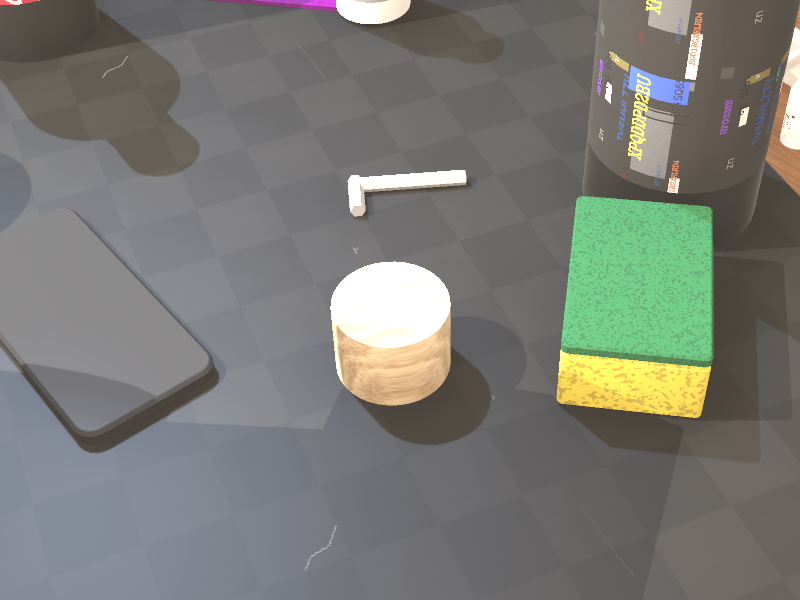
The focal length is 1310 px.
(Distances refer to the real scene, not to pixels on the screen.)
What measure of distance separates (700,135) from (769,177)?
10.9 centimetres

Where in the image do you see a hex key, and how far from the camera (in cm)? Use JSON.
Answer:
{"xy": [398, 183], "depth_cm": 68.1}

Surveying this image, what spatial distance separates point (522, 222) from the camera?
66.5cm

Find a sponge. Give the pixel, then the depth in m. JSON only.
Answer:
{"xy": [638, 307], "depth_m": 0.566}

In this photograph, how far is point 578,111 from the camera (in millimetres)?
728

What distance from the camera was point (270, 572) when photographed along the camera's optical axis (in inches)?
20.66

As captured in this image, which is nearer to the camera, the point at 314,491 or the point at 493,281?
the point at 314,491

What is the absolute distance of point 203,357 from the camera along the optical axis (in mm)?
596

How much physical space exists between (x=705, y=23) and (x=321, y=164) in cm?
23.3

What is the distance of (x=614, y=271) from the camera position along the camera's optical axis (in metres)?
0.581

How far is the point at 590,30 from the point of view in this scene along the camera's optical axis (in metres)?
0.782

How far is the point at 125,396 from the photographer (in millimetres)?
581

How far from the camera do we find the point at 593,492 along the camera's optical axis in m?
0.547

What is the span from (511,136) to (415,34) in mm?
112

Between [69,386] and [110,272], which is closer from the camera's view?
[69,386]

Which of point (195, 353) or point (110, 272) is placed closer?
point (195, 353)

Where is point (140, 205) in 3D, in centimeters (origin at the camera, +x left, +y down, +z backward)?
(13.6, -4.9, -68.3)

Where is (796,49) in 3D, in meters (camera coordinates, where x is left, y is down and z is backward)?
(-0.708, -0.447, -2.330)

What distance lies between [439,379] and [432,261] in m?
0.082
